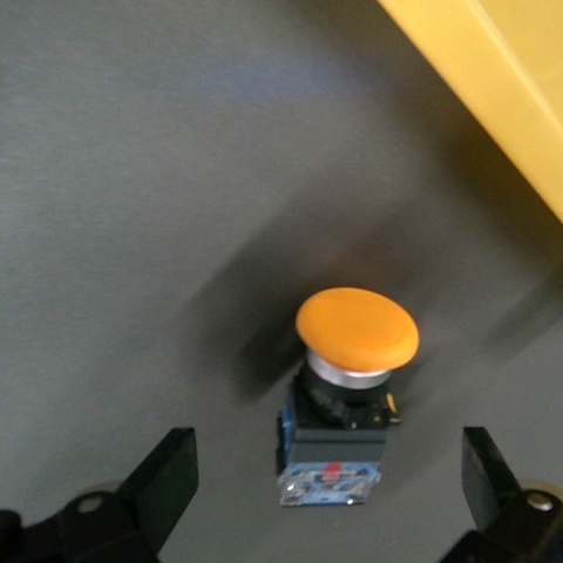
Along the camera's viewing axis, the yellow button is 5.5 inches out.
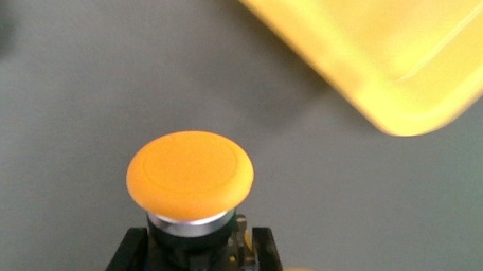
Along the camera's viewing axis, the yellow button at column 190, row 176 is 4.9 inches out.
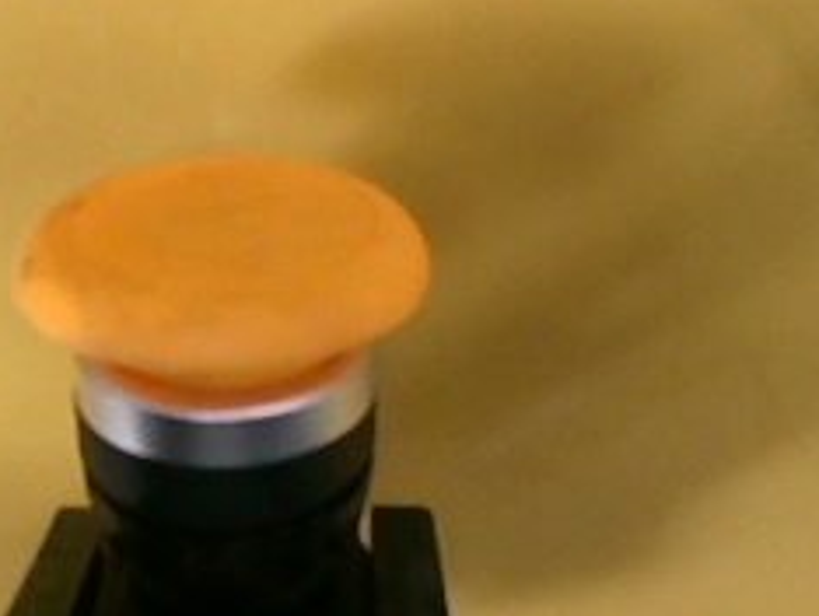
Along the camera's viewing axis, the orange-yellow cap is 4.8 inches out.
